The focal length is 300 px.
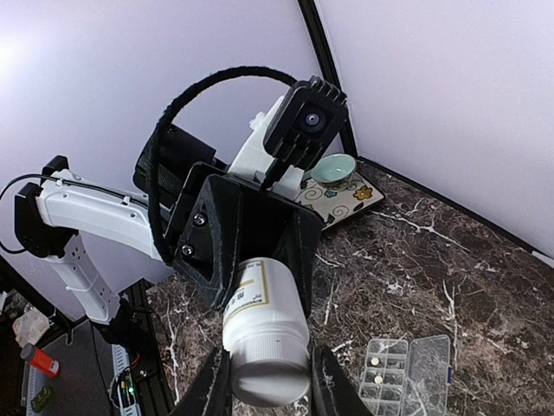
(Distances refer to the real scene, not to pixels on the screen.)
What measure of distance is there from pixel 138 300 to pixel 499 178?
88.0cm

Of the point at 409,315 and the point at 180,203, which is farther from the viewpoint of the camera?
the point at 409,315

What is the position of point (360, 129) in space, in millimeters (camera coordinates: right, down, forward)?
(262, -225, 800)

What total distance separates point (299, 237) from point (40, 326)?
0.996 metres

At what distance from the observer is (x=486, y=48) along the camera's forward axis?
0.338 metres

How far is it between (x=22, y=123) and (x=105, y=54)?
0.235 metres

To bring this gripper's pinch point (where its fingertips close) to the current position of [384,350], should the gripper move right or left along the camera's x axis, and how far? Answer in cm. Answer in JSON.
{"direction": "right", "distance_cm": 18.5}

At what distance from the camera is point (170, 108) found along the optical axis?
0.497ft

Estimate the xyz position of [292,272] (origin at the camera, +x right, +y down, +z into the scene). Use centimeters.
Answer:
(1.2, 3.3, 14.8)

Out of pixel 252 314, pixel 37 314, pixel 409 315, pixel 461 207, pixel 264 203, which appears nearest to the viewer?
pixel 252 314

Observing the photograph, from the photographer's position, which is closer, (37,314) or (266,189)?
(266,189)

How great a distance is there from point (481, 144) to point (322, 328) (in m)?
0.456

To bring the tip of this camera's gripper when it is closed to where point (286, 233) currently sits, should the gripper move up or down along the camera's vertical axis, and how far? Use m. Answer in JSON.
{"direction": "up", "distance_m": 0.037}

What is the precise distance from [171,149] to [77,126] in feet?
1.517

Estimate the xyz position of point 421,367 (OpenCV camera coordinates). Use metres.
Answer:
(0.234, 0.243, 0.367)

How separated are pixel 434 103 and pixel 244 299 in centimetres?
58.5

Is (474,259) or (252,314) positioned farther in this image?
(474,259)

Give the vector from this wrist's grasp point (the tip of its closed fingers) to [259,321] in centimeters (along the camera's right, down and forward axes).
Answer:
(-0.4, -1.3, 0.3)

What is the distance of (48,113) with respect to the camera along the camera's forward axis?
49.0 centimetres

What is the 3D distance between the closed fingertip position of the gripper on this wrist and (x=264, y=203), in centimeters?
10.5

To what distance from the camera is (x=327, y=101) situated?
155 mm

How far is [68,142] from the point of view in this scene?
54.0 cm

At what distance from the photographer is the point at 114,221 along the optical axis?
30.1cm

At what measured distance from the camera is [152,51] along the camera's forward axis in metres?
0.545

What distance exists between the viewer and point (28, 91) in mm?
448

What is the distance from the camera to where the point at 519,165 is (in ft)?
1.282

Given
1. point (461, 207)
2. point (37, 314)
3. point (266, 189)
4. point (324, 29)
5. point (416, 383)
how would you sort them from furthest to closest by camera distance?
point (37, 314)
point (324, 29)
point (461, 207)
point (416, 383)
point (266, 189)
